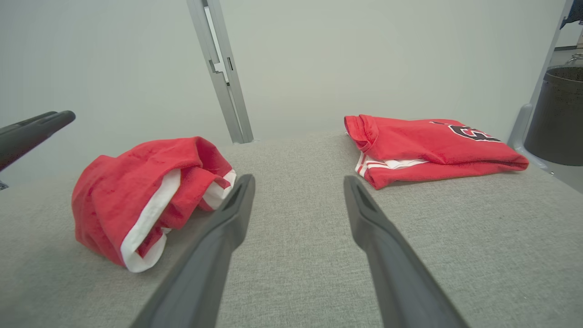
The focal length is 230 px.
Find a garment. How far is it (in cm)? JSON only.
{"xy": [137, 192], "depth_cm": 19.9}
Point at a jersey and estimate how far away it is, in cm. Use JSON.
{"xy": [423, 146], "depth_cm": 31.5}
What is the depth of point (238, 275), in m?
0.206
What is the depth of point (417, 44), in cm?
64.7
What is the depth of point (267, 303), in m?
0.183
